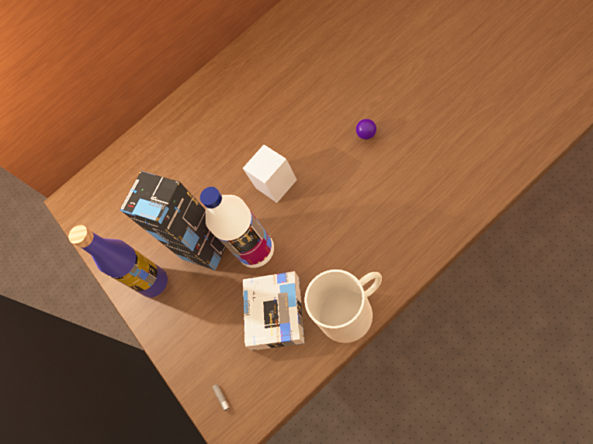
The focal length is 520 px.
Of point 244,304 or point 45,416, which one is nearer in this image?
point 244,304

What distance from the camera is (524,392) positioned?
1592mm

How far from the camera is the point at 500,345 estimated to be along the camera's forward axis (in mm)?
1663

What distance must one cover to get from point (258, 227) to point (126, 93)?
1.802 ft

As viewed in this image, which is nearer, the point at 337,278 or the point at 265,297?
the point at 337,278

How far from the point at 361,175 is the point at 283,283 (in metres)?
0.252

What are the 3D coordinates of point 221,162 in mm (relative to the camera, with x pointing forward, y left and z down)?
(1054, 151, -121)

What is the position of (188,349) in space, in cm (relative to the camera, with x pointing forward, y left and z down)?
(90.5, 18.6, 22.1)

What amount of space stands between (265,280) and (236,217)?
144 mm

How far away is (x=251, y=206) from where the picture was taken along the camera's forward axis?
3.260 feet

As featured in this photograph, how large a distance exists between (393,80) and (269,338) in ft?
1.822

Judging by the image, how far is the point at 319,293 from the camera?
836 mm

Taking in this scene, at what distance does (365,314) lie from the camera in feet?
2.571

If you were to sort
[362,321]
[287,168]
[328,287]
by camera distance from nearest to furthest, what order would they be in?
1. [362,321]
2. [328,287]
3. [287,168]

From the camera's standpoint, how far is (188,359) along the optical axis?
35.33 inches

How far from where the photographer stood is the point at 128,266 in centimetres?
85.5

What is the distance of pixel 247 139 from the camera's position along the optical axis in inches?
41.83

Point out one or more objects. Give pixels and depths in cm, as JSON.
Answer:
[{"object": "bottle", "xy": [121, 262], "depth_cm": 84.0}, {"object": "block", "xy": [270, 173], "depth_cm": 92.0}, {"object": "box", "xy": [173, 218], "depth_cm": 79.5}]
